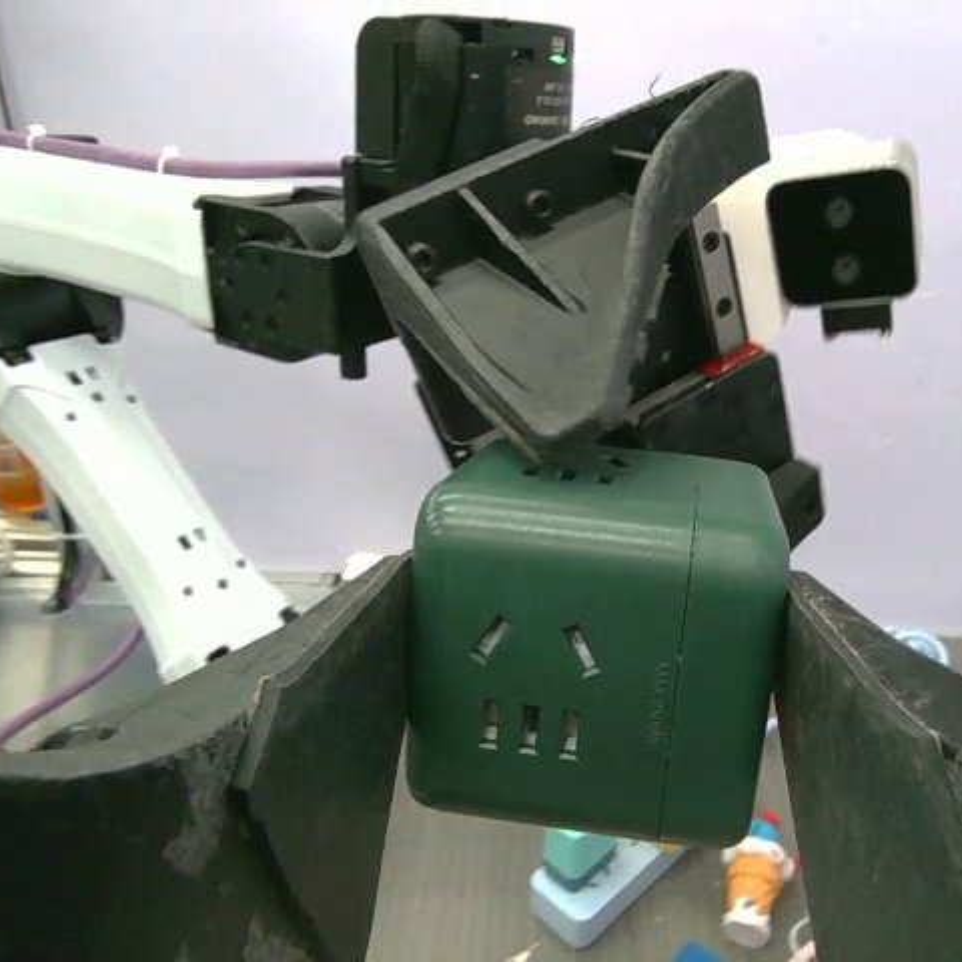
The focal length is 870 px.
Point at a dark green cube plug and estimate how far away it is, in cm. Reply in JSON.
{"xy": [598, 566], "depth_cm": 12.5}
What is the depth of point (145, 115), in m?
0.649
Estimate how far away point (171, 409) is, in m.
0.745
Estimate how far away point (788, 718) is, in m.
0.129
